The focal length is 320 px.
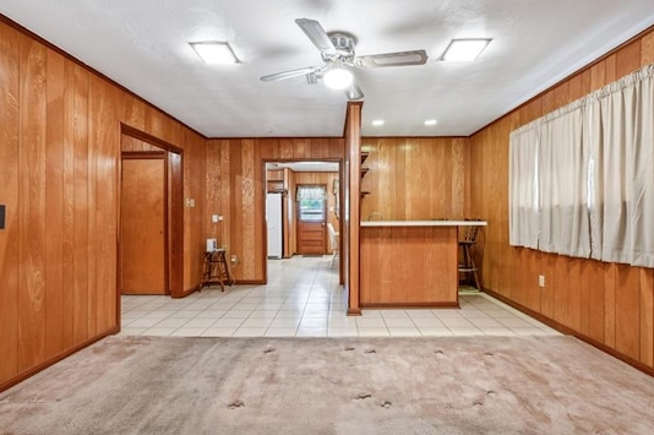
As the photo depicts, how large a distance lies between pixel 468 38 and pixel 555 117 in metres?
1.52

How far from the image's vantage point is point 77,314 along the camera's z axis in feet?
9.07

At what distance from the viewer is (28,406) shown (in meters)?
1.96

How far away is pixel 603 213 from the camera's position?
268 cm

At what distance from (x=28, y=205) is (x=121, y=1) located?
1.61 meters

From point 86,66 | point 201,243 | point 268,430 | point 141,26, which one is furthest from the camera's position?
point 201,243

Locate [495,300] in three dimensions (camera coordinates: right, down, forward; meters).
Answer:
(2.39, 1.18, 4.48)

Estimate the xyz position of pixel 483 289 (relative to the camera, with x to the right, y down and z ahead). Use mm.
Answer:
(2462, 1139, 4981)

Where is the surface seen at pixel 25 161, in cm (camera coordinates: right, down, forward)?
(-222, -41, 233)

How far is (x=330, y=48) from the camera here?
2.17m

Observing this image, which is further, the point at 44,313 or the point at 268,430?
the point at 44,313

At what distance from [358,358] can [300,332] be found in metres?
0.81

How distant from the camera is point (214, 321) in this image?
11.8 feet

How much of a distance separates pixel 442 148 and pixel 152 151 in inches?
186

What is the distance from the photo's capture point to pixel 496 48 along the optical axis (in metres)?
2.60

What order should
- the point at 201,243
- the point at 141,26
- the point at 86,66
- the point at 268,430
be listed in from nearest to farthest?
the point at 268,430
the point at 141,26
the point at 86,66
the point at 201,243

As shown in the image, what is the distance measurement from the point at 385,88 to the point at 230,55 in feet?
5.41

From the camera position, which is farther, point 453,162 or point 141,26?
point 453,162

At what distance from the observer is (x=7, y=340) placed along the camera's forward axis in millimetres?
2168

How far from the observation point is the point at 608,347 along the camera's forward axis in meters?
2.66

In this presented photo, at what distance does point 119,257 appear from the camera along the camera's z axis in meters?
3.31

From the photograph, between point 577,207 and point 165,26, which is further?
point 577,207

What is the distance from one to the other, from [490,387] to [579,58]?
2.84 m
